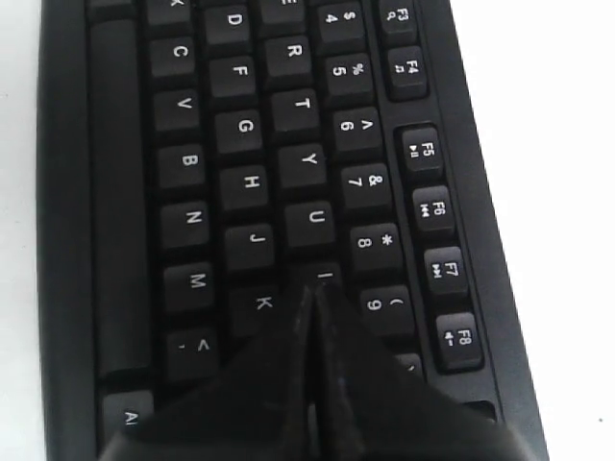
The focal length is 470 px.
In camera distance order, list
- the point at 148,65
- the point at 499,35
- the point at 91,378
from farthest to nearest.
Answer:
the point at 499,35 → the point at 148,65 → the point at 91,378

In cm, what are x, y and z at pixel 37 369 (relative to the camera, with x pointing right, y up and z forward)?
(-8.8, -5.2, 15.7)

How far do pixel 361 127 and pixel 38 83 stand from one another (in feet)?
0.372

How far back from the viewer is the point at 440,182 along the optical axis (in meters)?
0.148

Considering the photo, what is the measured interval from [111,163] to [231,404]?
0.110m

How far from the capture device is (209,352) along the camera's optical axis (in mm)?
138

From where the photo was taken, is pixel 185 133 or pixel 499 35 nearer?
pixel 185 133

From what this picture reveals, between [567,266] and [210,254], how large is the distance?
118mm

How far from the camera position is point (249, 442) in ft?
0.169

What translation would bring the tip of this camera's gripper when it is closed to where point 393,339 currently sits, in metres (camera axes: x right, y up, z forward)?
(0.024, -0.003, 0.017)

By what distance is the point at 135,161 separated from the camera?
0.494 feet

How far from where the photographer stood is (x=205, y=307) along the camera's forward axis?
141 millimetres

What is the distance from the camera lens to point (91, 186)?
5.97 inches

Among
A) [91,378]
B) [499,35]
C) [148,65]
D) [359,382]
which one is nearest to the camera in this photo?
[359,382]

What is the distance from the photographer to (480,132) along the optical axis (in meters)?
0.172

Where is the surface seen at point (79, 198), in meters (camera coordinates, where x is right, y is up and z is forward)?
(-0.072, 0.004, 0.152)

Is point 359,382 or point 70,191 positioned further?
point 70,191

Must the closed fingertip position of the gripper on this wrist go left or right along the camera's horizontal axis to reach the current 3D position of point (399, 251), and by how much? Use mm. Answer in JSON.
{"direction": "right", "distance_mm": 26}

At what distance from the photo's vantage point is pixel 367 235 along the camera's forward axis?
14.3cm

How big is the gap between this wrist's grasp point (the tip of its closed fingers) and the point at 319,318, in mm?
26

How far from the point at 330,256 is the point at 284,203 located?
0.022 m

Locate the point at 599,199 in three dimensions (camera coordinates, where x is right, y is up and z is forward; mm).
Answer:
(100, 4, 164)

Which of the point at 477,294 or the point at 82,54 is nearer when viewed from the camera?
the point at 477,294

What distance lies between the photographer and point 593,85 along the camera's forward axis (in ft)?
0.572

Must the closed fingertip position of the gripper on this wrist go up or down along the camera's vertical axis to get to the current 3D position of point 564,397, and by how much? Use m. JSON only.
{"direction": "down", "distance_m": 0.025}

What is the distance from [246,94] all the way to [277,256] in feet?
0.178
